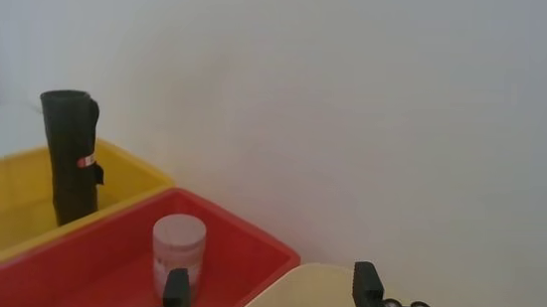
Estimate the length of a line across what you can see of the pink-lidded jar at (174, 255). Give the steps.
Real span ≈ 4.4 cm
Edges: (153, 255), (202, 255)
Span in the image = 202 − 153 = 49 px
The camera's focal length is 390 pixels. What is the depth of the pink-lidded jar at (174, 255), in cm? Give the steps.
Depth = focal length × real span / span in the image = 390 × 4.4 / 49 = 35.0 cm
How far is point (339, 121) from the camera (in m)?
0.359
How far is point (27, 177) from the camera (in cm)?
48.3
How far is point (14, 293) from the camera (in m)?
0.329
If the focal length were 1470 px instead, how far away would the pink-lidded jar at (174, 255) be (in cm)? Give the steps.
Depth = focal length × real span / span in the image = 1470 × 4.4 / 49 = 132.0 cm
